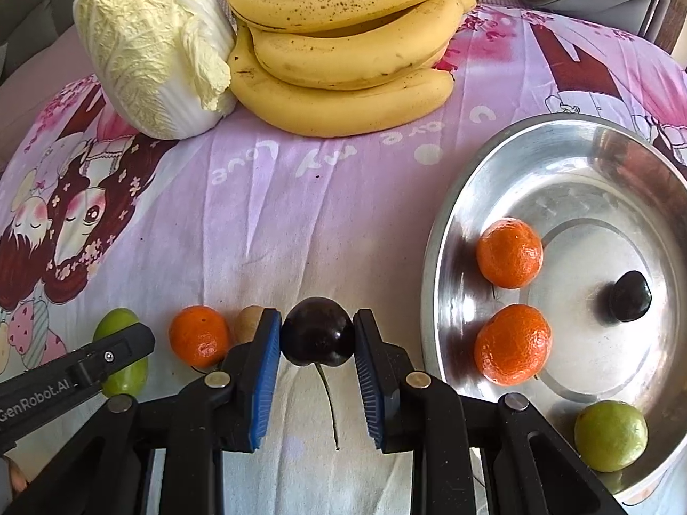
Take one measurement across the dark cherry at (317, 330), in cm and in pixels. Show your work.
Physical span ~ 2.5 cm
Opposite edges: (317, 297), (317, 363)
Span in the image = 363 - 297 = 66 px
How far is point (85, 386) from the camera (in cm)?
9.0
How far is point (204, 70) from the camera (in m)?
0.171
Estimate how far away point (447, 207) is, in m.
0.158
